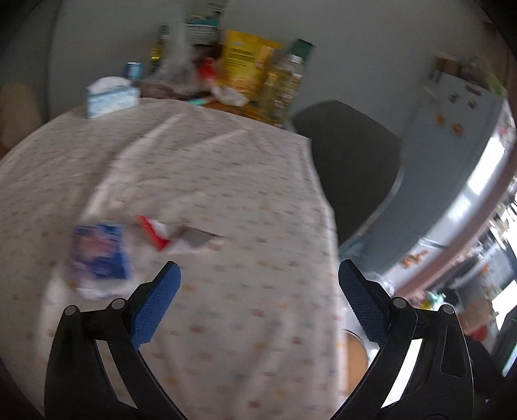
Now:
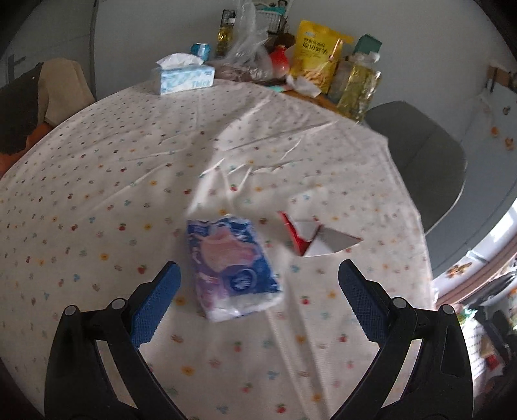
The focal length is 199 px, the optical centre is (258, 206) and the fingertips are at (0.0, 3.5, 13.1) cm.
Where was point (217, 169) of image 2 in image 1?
[113, 185]
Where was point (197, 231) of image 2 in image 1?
[79, 232]
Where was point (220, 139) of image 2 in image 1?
[120, 158]
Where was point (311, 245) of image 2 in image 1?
[175, 243]
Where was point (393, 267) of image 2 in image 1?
[272, 263]
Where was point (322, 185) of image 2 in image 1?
[203, 190]
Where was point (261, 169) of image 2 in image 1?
[147, 181]
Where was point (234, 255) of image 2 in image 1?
[98, 249]
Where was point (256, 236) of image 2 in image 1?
[123, 236]
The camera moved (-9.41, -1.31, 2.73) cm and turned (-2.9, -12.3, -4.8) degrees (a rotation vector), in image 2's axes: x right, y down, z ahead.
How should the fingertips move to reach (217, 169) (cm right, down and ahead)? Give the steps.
Match in image 1: (113, 185)
Lens distortion: too large to triangulate
Estimated depth ≈ 20.4 cm
Right of the camera = (x - centre x) · depth / focal length = (217 - 258) · 20.4 / 199 = -4.2 cm
Down from the camera = (y - centre y) · depth / focal length = (169 - 206) · 20.4 / 199 = -3.8 cm
Offset = (right, down, depth) - fingertips = (-4.2, -3.8, 20.4) - (0.0, 3.5, 13.1) = (-4.2, -7.3, 7.3) cm
Between the fingers? no
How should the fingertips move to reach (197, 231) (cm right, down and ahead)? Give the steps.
Match in image 1: (79, 232)
Lens distortion: too large to triangulate
Estimated depth ≈ 13.6 cm
Right of the camera = (x - centre x) · depth / focal length = (197 - 258) · 13.6 / 199 = -4.2 cm
Down from the camera = (y - centre y) · depth / focal length = (231 - 206) · 13.6 / 199 = 1.7 cm
Offset = (right, down, depth) - fingertips = (-4.2, 1.7, 13.6) - (0.0, 3.5, 13.1) = (-4.2, -1.8, 0.5) cm
Between the fingers? maybe
